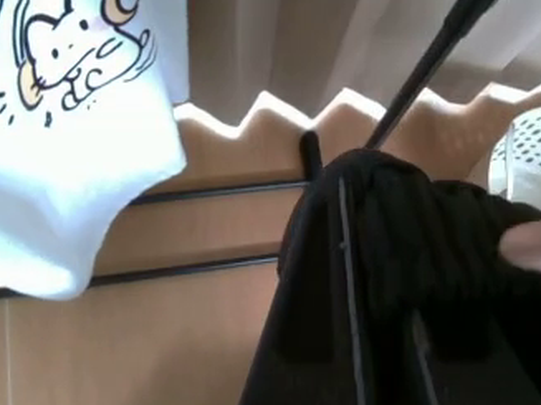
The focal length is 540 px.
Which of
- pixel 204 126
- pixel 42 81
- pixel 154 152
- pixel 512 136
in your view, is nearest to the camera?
pixel 42 81

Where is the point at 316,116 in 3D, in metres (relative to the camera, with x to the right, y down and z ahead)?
(0.114, -0.204, 1.280)

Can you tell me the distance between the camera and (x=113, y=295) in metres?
1.145

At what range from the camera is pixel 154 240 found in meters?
1.175

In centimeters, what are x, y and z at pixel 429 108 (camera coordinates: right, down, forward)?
(41.3, -24.5, 137.0)

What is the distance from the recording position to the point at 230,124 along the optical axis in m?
1.246

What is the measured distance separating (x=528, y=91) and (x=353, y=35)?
0.708 m

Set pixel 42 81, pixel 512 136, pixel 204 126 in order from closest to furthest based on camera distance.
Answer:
pixel 42 81 → pixel 512 136 → pixel 204 126

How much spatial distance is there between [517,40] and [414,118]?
1.073 feet

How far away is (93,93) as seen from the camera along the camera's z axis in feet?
1.902

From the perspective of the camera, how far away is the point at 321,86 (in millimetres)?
1134

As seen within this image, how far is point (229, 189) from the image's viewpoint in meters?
1.218

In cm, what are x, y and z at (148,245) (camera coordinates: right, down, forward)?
(-25.4, 9.1, 117.0)

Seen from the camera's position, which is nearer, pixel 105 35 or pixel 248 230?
pixel 105 35

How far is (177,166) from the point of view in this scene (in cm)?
87.5

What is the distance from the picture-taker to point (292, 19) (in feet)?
3.140

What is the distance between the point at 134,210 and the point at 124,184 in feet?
1.253

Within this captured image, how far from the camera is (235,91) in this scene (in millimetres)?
1070

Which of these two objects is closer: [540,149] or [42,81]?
[42,81]

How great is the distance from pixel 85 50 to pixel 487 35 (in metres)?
0.856

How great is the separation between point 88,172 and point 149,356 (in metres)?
0.559

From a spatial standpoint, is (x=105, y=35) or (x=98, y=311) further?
(x=98, y=311)

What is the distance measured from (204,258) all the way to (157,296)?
124 mm
